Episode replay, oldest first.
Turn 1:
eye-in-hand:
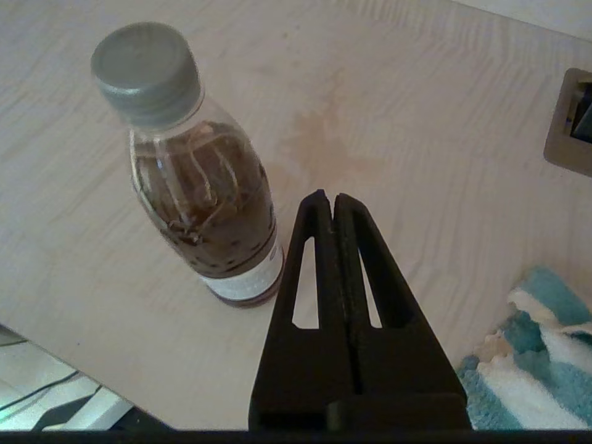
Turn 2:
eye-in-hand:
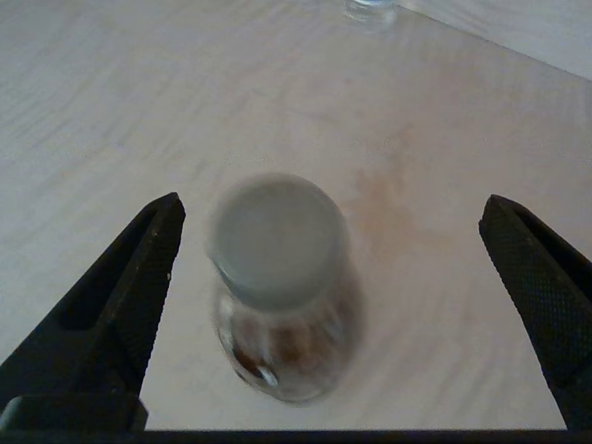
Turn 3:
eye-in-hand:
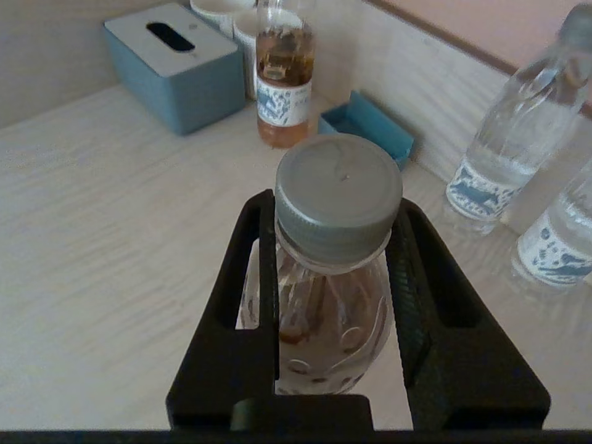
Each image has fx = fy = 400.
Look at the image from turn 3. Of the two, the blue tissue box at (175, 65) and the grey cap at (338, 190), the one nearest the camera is the grey cap.
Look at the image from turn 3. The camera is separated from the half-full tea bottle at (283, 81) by 43cm.
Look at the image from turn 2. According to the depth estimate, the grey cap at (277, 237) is 9cm from the camera.
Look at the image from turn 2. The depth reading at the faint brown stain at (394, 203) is 34cm.
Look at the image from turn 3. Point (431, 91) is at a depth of 42cm.
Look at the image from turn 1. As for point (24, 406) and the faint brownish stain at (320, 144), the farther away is point (24, 406).
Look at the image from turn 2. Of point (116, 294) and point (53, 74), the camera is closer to point (116, 294).
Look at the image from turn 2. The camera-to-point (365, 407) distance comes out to 28cm.
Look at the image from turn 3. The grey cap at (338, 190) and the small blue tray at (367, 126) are 40cm apart.
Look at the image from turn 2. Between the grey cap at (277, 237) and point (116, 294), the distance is 4cm.
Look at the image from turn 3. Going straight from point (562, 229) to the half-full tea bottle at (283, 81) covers 30cm.
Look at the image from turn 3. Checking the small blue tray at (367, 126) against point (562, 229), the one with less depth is point (562, 229).
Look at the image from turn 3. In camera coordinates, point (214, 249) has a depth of 41cm.
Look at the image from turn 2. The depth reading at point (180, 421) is 28cm.
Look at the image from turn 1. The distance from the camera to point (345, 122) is 39cm.
